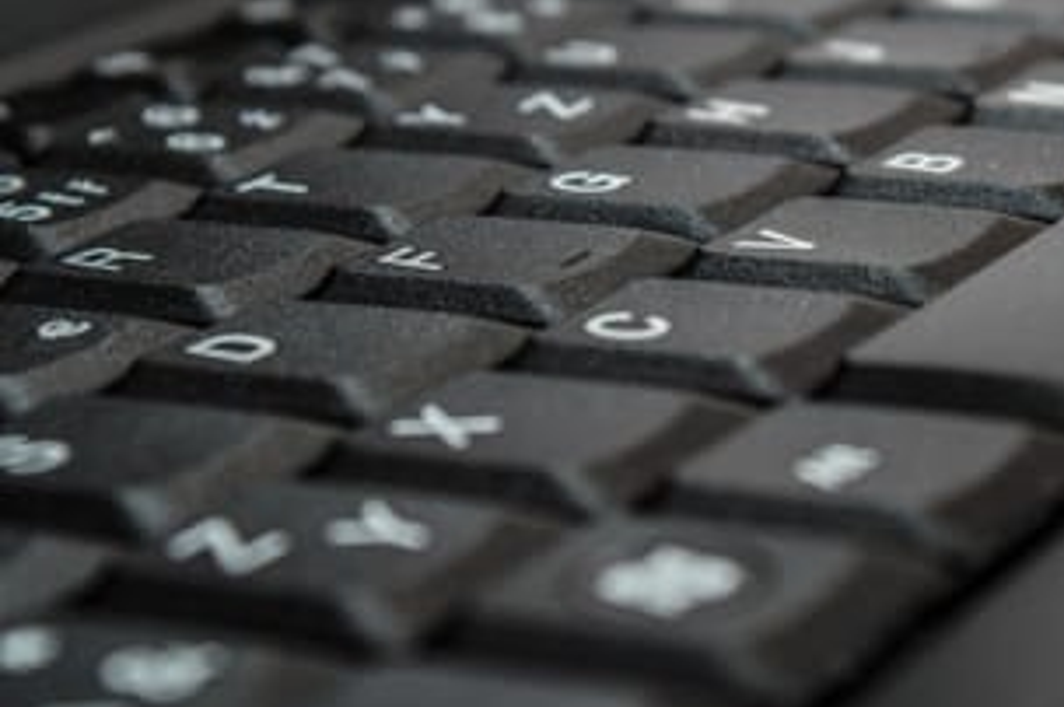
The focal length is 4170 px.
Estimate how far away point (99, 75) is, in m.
0.268
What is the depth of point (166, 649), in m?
0.176
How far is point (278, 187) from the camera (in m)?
0.239
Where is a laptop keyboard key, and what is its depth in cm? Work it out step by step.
Location: (701, 610)
Opposite edges: (481, 607), (915, 610)
Apparent span = √((915 - 481)² + (610 - 607)²) = 434 px
Real span ≈ 1.8 cm
Depth = focal length · real span / apparent span = 4170 · 1.8 / 434 = 17.3 cm
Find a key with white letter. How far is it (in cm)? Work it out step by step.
Location: (323, 540)
Opposite edges: (117, 579), (544, 537)
Apparent span = √((544 - 117)² + (579 - 537)²) = 429 px
Real span ≈ 1.9 cm
Depth = focal length · real span / apparent span = 4170 · 1.9 / 429 = 18.5 cm
